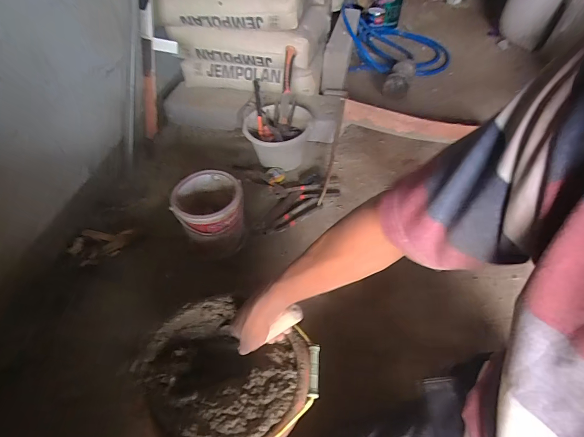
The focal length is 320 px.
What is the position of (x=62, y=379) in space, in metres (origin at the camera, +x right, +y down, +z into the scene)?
(-0.475, 0.334, 0.665)

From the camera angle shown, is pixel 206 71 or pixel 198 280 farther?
pixel 206 71

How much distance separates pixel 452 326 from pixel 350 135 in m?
0.764

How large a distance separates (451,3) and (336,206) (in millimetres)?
1680

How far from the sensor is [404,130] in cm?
112.2

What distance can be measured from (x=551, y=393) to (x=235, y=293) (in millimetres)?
715

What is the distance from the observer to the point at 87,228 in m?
0.989

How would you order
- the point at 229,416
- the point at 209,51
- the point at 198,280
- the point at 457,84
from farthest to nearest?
1. the point at 457,84
2. the point at 209,51
3. the point at 198,280
4. the point at 229,416

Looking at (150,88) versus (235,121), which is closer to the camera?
(150,88)

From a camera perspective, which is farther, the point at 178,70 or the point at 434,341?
the point at 178,70

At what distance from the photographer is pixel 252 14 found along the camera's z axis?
1.037 meters

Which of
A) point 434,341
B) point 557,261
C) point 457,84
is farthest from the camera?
point 457,84

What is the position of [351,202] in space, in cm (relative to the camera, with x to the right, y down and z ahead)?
(19.1, -5.1, 103.4)

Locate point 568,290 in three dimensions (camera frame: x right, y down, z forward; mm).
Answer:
(170, 44, 197)

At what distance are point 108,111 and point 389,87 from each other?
1052 millimetres

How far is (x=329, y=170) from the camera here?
3.662ft

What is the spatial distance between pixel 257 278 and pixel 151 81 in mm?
761

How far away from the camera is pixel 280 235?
3.152ft

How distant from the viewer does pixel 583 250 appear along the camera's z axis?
0.182m

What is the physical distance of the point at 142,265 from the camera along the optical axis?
2.879 feet

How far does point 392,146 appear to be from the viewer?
1193mm

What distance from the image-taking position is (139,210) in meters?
1.042

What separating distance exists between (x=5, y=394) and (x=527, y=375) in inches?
33.63
